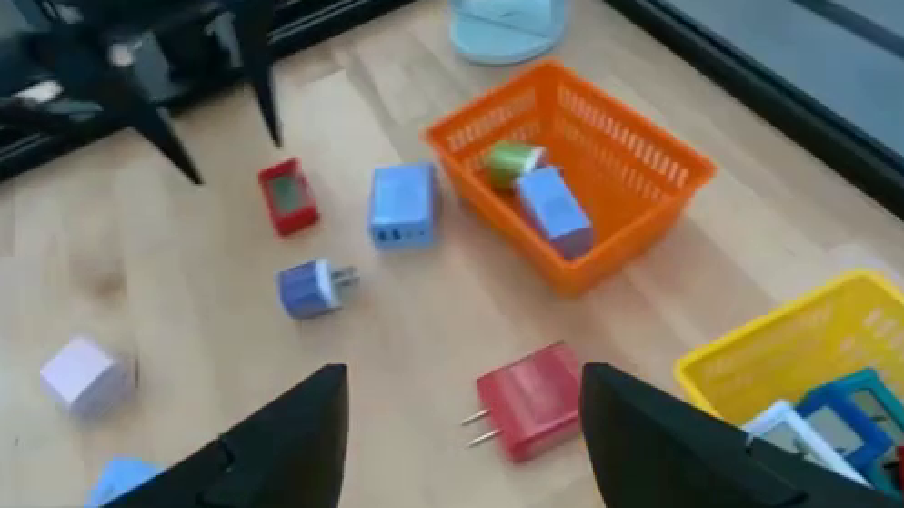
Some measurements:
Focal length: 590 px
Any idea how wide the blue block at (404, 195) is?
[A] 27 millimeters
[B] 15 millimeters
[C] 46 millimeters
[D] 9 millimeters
C
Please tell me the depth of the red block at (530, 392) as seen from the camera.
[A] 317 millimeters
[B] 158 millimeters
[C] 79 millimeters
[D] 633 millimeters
A
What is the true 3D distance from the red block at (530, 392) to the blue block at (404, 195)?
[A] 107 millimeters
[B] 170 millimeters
B
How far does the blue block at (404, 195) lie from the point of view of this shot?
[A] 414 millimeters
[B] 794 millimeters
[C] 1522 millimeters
A
